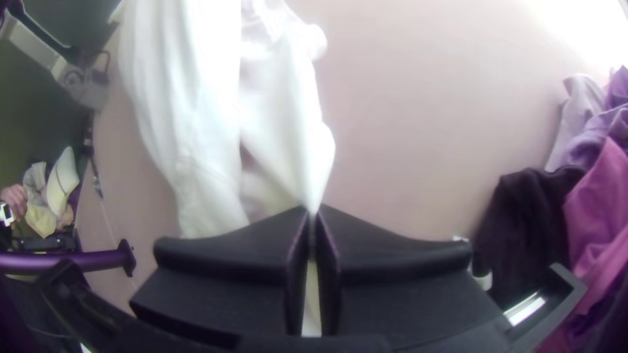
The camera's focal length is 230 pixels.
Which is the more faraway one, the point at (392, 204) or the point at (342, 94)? point at (342, 94)
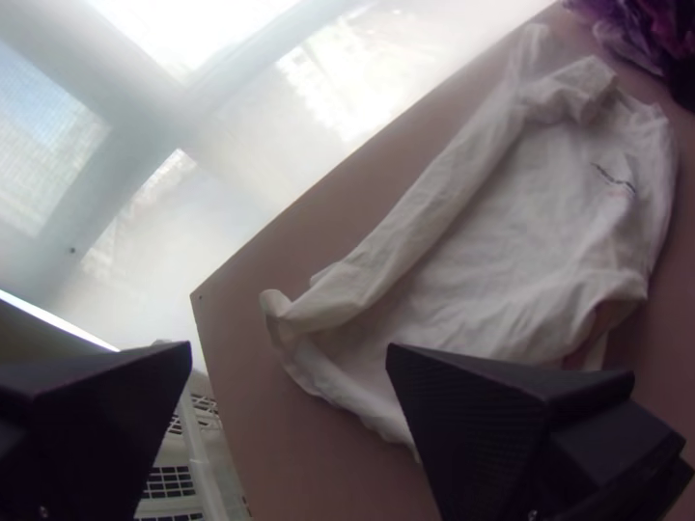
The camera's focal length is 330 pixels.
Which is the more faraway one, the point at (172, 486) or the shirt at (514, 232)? point at (172, 486)
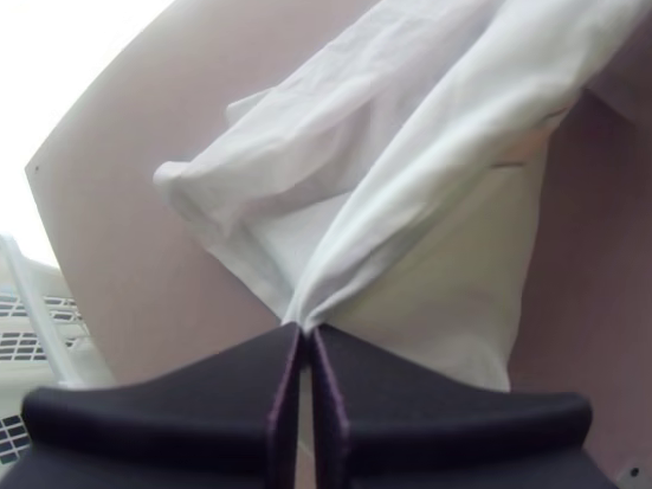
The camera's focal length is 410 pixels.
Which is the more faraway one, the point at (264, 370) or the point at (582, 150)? point at (582, 150)
